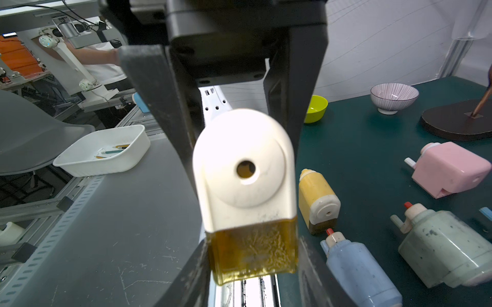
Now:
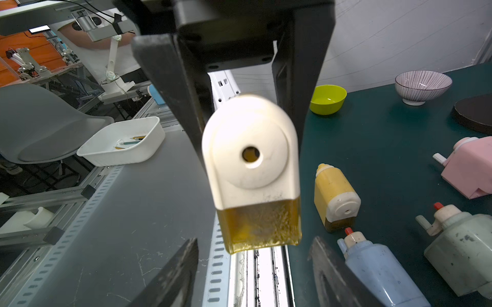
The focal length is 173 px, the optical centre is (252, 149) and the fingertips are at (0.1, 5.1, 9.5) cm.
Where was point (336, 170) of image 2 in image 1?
[317, 174]
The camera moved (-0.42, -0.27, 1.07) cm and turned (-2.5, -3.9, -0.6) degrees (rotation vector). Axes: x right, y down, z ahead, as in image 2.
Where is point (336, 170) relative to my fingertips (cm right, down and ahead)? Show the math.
In image 1: (317, 174)
Lens distortion: small
With the camera's turn undone = (317, 174) rotated by (2.5, 3.9, 0.6) degrees = (330, 168)
Disparity in x = 330 - 336 = -6 px, too small to triangulate
Estimated depth ~ 28.5 cm
Right of the camera ~ 13.7 cm
Down from the camera ~ 3.2 cm
Offset = (right, down, depth) - fingertips = (13.7, 3.2, 28.5) - (0.1, 5.1, 9.5) = (13.6, -1.9, 19.0) cm
Between the fingers? no
